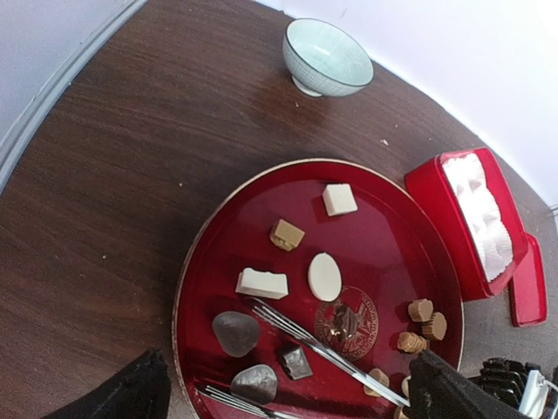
### Going by the photo, to move the chocolate at (293, 361) to where the round red plate at (388, 250) is, would you go right or left?
right

### Toward the round red plate at (388, 250), does the chocolate at (293, 361) need to move up or down in the image?
up

### Which is true of the chocolate at (293, 361) compared with the round red plate at (388, 250): it is farther from the camera, or it is closer to the camera?
closer

